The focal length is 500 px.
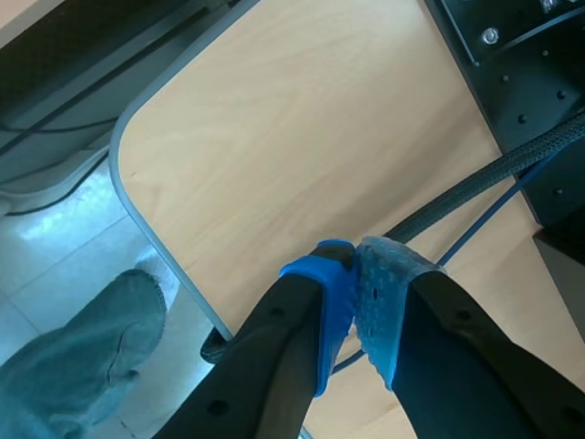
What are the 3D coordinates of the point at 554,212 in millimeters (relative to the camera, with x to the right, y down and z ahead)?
(191, -5, 354)

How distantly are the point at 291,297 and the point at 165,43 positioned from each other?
0.550 meters

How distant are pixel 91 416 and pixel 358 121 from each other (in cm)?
58.9

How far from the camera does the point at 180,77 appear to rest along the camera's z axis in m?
0.332

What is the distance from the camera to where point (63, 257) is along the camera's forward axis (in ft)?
3.710

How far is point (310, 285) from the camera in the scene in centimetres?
10.4

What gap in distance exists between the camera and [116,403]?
76.4cm

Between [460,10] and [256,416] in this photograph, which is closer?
[256,416]

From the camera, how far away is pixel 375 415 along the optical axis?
39.8 cm

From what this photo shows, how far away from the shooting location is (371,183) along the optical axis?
35.1cm

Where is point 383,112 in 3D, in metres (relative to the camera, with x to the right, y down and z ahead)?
(0.063, -0.073, 0.340)

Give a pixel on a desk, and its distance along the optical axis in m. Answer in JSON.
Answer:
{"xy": [283, 119], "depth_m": 0.340}

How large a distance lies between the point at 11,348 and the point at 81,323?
537 mm

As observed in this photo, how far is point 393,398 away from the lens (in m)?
0.395

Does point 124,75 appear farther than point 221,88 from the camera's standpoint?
Yes

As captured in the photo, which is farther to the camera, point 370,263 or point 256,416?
point 370,263

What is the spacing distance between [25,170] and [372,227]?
71.4 cm

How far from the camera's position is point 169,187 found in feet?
1.146
